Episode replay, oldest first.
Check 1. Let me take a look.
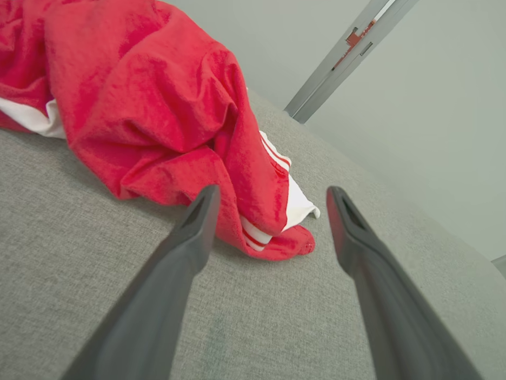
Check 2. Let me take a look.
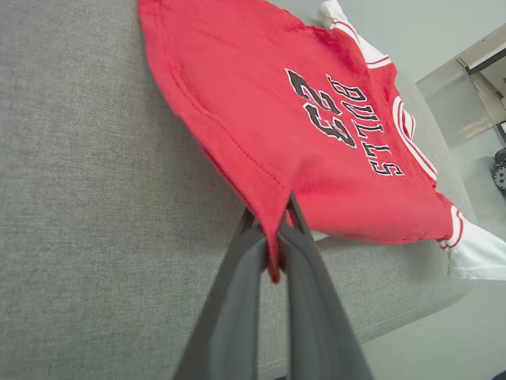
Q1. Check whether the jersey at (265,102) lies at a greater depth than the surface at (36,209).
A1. yes

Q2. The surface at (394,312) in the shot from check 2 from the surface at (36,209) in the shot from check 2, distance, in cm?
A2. About 34.6 cm, straight-line.

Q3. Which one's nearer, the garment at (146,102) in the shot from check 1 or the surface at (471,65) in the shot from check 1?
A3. The nearer one is the garment at (146,102) in the shot from check 1.

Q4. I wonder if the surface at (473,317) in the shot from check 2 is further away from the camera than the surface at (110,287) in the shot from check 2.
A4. yes

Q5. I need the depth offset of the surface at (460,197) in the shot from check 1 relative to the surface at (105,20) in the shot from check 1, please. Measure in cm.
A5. It's 64.1 cm deeper.

